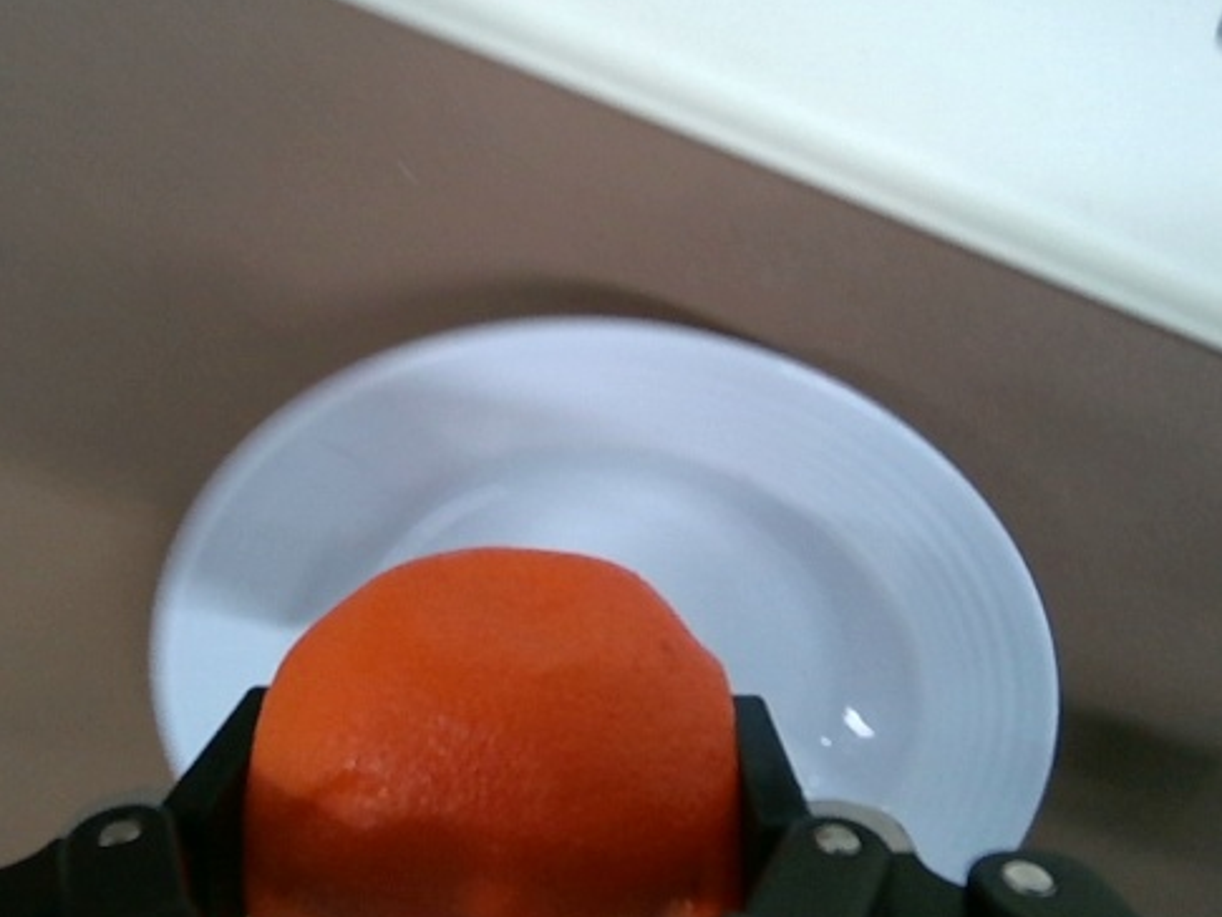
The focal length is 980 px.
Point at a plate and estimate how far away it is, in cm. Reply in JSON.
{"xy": [857, 590], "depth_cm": 24.0}
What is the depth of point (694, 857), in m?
0.116
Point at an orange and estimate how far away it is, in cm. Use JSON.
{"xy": [495, 777], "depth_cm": 11.3}
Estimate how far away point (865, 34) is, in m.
0.201
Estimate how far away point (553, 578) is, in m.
0.137
